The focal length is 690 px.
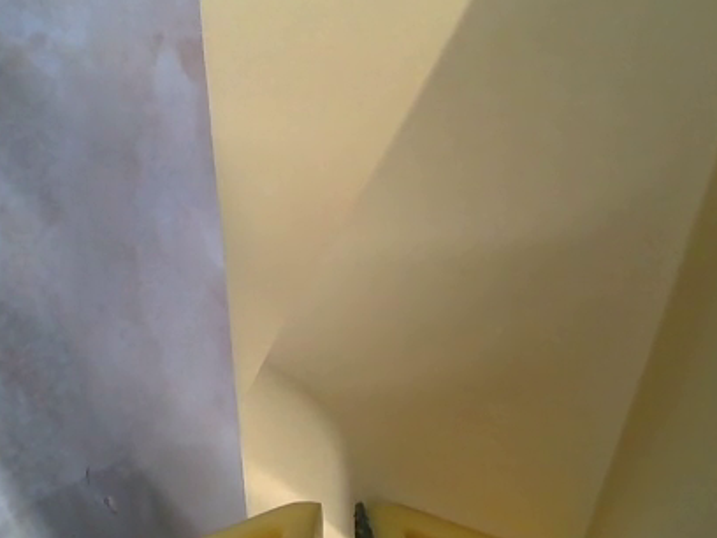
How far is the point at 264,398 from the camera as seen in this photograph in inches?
4.16

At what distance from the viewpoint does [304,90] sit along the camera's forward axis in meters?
0.09

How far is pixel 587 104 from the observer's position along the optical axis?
0.211 feet

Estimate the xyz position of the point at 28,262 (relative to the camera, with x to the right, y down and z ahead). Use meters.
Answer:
(-0.076, -0.001, 0.158)

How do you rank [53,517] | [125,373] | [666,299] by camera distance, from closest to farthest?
[666,299] < [125,373] < [53,517]

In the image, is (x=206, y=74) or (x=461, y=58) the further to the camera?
(x=206, y=74)

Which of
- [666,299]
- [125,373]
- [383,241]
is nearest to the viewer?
[666,299]

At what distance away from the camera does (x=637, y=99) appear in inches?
2.42

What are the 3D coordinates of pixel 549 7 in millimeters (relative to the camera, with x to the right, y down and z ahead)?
(18, -24, 65)

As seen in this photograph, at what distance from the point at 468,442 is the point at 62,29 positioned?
4.13 inches

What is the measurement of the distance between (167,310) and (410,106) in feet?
0.21

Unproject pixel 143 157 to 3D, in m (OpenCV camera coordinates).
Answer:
(-0.037, -0.019, 0.117)

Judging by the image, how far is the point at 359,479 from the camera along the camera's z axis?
9.4 cm

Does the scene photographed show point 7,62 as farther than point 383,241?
Yes

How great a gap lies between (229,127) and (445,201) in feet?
0.12

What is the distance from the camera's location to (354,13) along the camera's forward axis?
8.0cm

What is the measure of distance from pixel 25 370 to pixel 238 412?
0.09 metres

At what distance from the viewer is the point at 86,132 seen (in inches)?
5.04

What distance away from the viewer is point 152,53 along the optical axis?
0.359 feet

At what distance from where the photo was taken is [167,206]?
115 mm

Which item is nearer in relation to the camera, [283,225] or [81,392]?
[283,225]

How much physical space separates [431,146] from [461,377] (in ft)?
0.09

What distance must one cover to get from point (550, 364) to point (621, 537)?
0.062 feet
